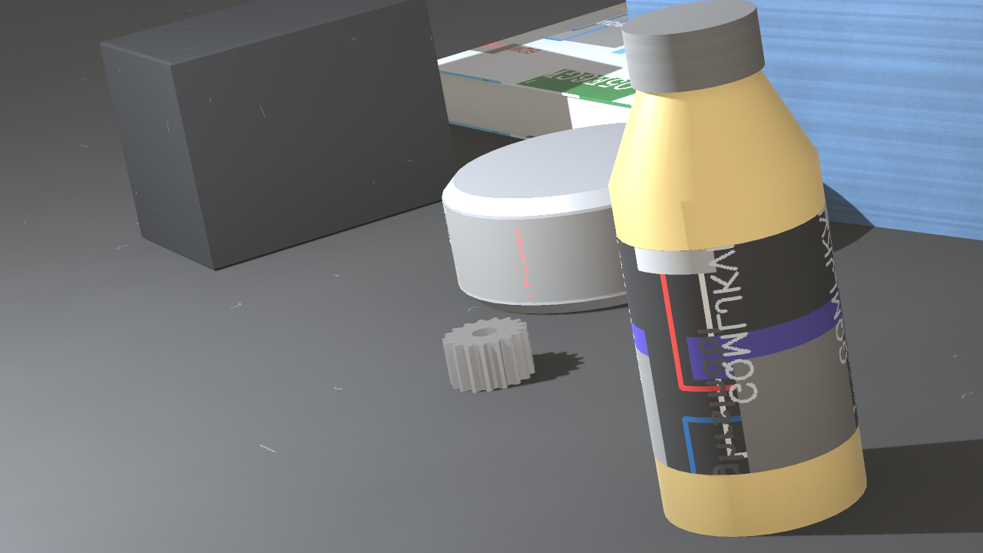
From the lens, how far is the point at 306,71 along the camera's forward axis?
3.027 ft

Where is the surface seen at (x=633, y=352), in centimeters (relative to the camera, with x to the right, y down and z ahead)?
(3.9, 2.1, 76.6)

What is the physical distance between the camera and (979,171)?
2.622 ft

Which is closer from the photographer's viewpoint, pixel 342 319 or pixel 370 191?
pixel 342 319

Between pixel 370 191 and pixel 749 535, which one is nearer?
pixel 749 535

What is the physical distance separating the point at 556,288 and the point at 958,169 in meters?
0.120

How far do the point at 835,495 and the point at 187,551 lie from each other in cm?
16.0

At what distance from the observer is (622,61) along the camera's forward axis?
101.6cm

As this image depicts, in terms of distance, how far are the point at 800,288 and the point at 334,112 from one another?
0.340 metres

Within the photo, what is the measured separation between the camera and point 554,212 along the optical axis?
2.618ft

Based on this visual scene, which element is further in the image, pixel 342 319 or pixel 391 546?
pixel 342 319

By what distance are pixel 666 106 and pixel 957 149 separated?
213 millimetres

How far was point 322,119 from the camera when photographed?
929 millimetres

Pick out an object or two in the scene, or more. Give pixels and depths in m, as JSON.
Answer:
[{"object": "bottle", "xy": [731, 283], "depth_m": 0.611}]

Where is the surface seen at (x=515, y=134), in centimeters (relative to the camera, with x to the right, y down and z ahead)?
(0.9, -5.2, 102.4)

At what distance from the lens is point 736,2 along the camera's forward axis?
62.4 cm

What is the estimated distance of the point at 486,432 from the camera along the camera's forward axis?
2.379 ft

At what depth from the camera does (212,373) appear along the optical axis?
2.674 feet
